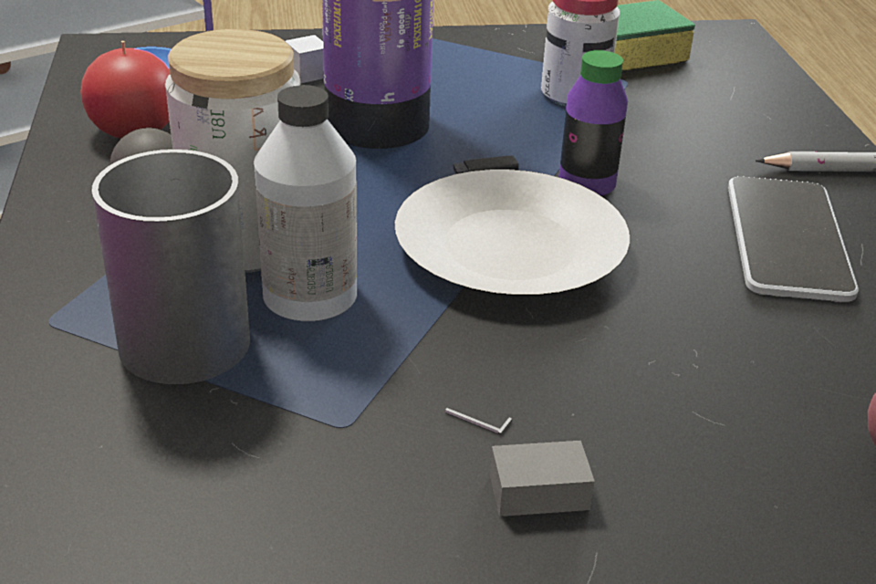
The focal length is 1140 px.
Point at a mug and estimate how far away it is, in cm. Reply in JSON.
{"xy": [173, 264], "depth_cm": 63.1}
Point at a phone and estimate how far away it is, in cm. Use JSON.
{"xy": [790, 240], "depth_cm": 82.2}
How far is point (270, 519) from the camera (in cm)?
59.4
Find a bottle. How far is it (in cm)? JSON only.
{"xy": [307, 211], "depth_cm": 68.8}
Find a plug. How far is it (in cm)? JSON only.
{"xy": [486, 164], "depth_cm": 89.6}
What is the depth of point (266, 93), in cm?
71.1
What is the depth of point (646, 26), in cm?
106.5
